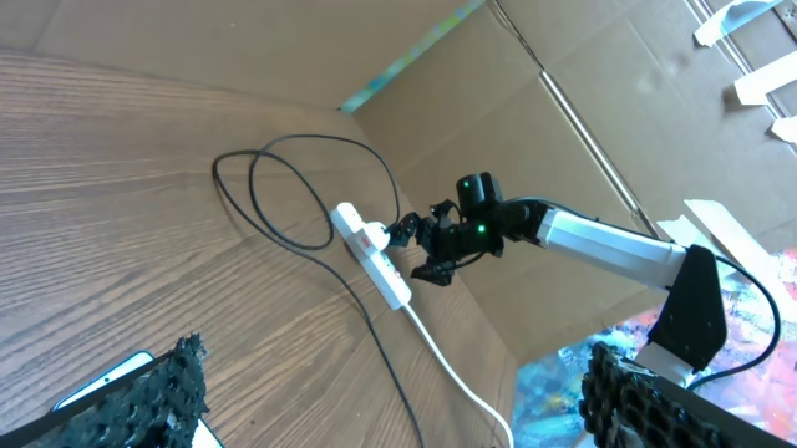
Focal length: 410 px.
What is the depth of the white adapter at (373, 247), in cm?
71.8
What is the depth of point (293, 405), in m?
0.428
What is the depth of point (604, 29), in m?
0.882
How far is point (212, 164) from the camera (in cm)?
53.3
